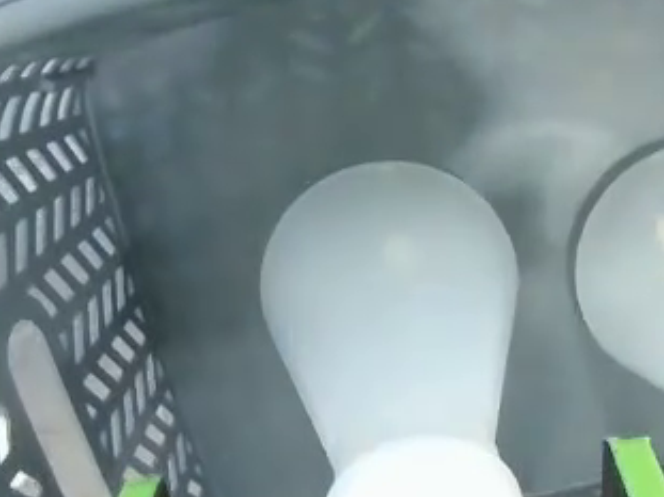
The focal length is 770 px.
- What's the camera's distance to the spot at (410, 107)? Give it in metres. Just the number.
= 0.243
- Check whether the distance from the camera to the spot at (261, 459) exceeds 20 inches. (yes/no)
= No
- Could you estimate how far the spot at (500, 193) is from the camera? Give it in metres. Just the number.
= 0.251
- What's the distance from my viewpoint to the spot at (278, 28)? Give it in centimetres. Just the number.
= 23.6
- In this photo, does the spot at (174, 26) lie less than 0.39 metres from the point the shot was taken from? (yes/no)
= Yes
